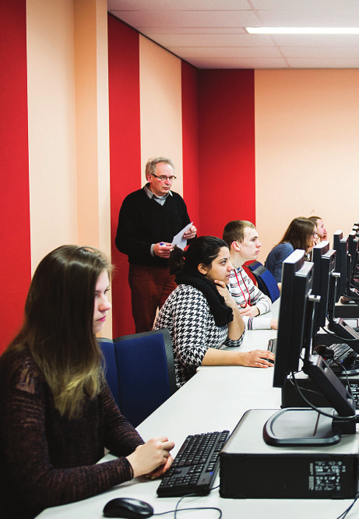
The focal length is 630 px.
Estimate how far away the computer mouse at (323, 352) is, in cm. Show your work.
Endpoints: (314, 347), (333, 357)
True size ~ 7.2 cm
Size in the image = sqrt((333 - 314)**2 + (357 - 347)**2) = 21 px
Distance from the camera = focal length * true size / size in the image = 630 * 7.2 / 21 = 216.0 cm
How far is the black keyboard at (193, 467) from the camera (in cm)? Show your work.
Endpoints: (158, 496), (229, 431)
True size ~ 23.3 cm
Size in the image = sqrt((229 - 158)**2 + (496 - 431)**2) = 96 px
Distance from the camera = focal length * true size / size in the image = 630 * 23.3 / 96 = 152.9 cm
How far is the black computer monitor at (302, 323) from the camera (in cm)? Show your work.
Endpoints: (293, 252), (342, 416)
True size ~ 39.8 cm
Size in the image = sqrt((342 - 293)**2 + (416 - 252)**2) = 171 px
Distance from the camera = focal length * true size / size in the image = 630 * 39.8 / 171 = 146.6 cm
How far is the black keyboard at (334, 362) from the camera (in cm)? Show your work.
Endpoints: (267, 348), (358, 354)
True size ~ 31.5 cm
Size in the image = sqrt((358 - 267)**2 + (354 - 348)**2) = 91 px
Distance from the camera = focal length * true size / size in the image = 630 * 31.5 / 91 = 218.1 cm
